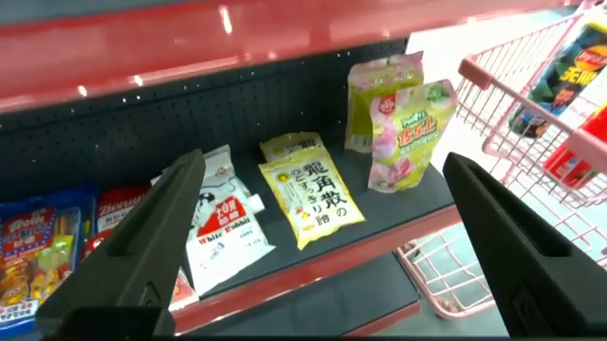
Which of the surface at column 584, row 270 and the surface at column 272, row 170 is the camera farther from?
As for the surface at column 584, row 270 and the surface at column 272, row 170, the farther away is the surface at column 272, row 170.
depth check: the surface at column 55, row 15 vs the surface at column 282, row 144, which is farther
Seen from the camera, of the surface at column 55, row 15 and the surface at column 282, row 144 the further one is the surface at column 282, row 144.
What's the straight distance from the surface at column 55, row 15 over to the surface at column 464, row 179?
From the surface at column 55, row 15 to the surface at column 464, row 179 it is 213mm.
Estimate, in the real 3D scene, the distance from the surface at column 282, row 144 to the surface at column 584, row 270.
The Euclidean distance from the surface at column 282, row 144 to the surface at column 584, row 270 measures 611mm.
Please report the distance between the lens and the surface at column 260, row 270.
Relative to the camera, the surface at column 260, row 270 sits at a depth of 499mm.
